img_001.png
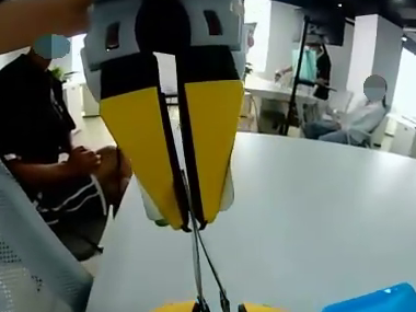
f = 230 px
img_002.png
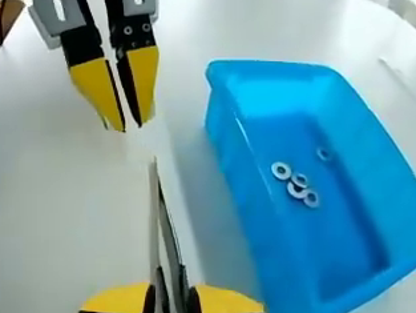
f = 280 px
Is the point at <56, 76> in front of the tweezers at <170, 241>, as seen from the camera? No.
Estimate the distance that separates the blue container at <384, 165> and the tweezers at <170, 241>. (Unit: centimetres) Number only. 15.9
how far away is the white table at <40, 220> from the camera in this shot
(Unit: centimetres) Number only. 14.5
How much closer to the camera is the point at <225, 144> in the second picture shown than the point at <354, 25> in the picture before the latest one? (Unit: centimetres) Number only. 308.5
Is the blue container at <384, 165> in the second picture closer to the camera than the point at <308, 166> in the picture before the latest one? Yes.
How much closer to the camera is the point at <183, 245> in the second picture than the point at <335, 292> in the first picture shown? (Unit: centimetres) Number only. 3.7
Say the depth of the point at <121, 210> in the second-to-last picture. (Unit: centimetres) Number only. 31.6
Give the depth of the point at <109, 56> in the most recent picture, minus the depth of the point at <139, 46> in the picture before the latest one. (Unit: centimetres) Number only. 18.0
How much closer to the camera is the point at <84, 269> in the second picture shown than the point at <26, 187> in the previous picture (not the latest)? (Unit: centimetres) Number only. 43.9
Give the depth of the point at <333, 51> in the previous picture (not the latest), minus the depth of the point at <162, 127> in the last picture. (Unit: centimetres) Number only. 324.9
